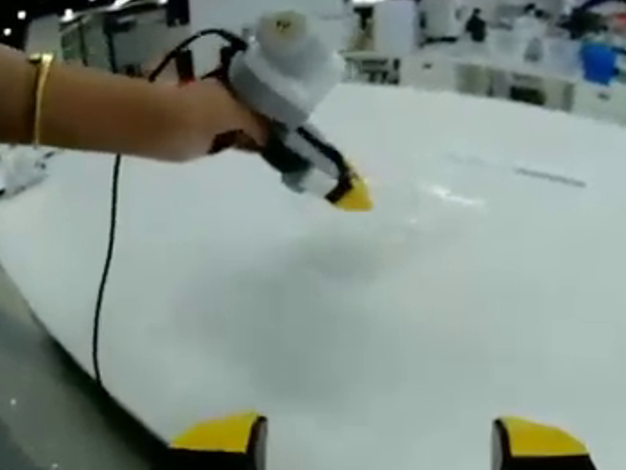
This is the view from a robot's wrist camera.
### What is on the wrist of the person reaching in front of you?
A gold-coloured band

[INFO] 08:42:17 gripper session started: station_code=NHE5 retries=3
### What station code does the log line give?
The station code in the log line is NHE5.

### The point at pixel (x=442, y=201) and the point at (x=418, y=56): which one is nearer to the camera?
point at pixel (x=442, y=201)

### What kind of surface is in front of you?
It is a large, shiny white tabletop.

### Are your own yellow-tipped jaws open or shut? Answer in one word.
Open

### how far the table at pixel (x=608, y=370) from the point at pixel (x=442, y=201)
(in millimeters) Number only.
306

